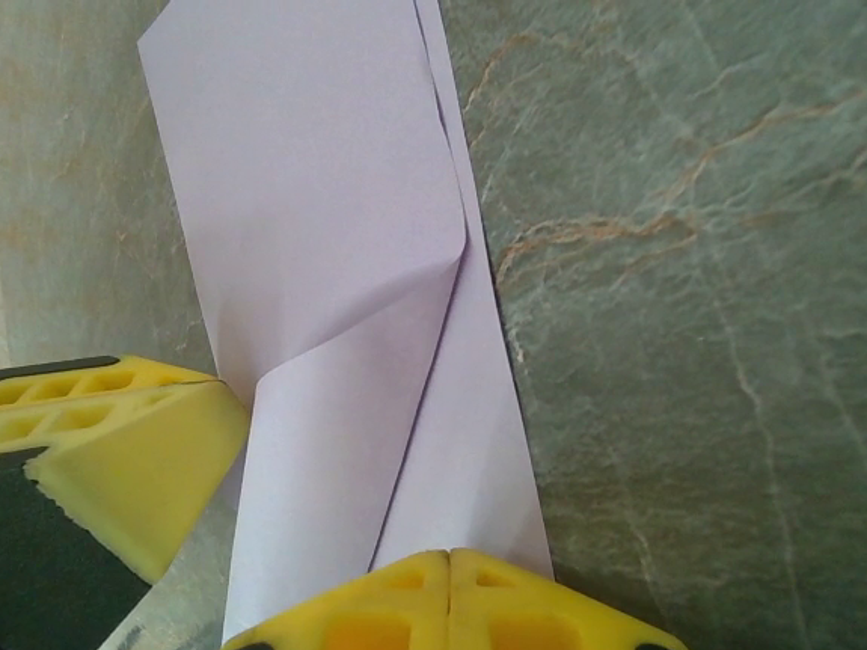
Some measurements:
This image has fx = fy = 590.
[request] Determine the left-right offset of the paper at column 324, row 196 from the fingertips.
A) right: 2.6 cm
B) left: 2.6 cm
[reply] B)
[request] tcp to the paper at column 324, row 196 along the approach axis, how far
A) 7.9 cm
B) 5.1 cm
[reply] B)
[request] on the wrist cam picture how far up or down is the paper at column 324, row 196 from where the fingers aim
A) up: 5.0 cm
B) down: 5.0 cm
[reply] A)
